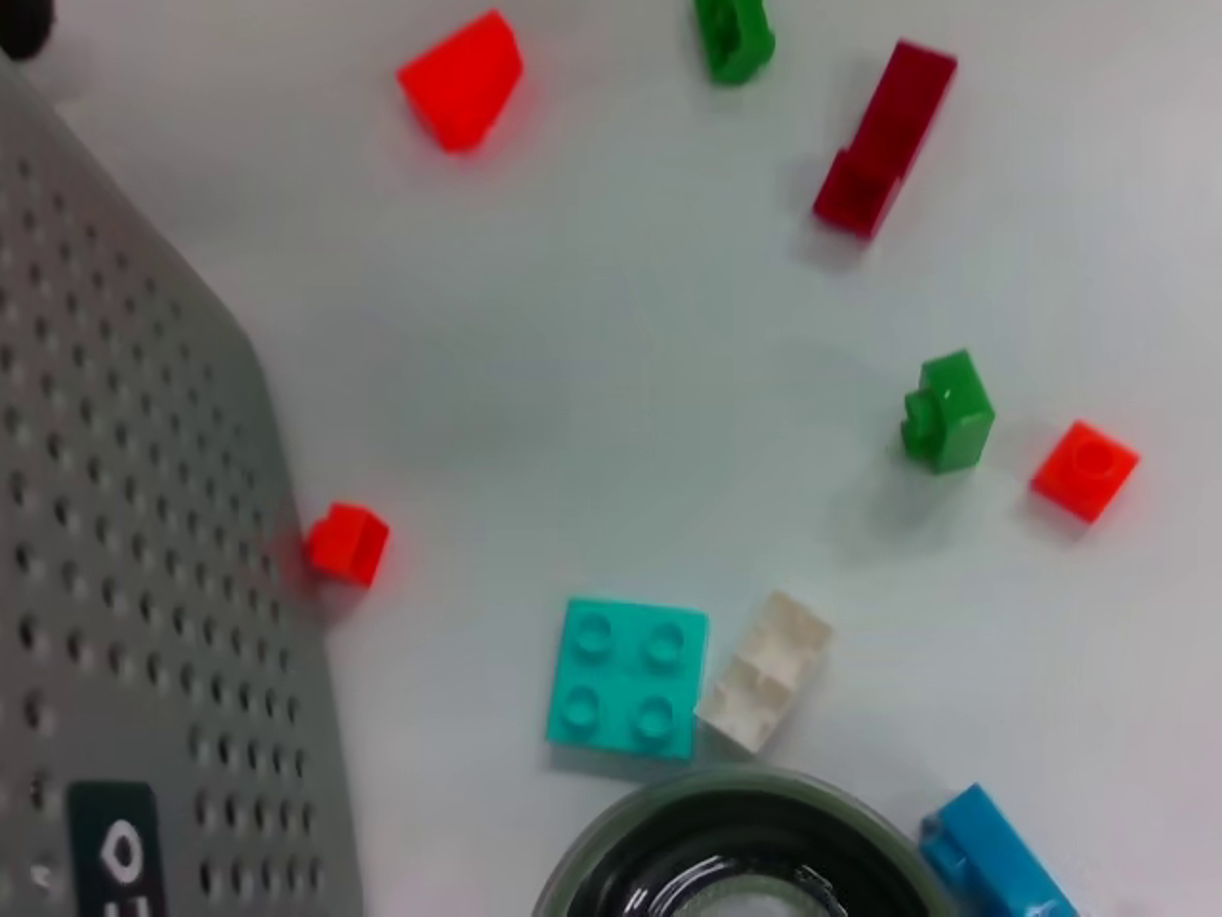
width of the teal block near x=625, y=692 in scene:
3 cm.
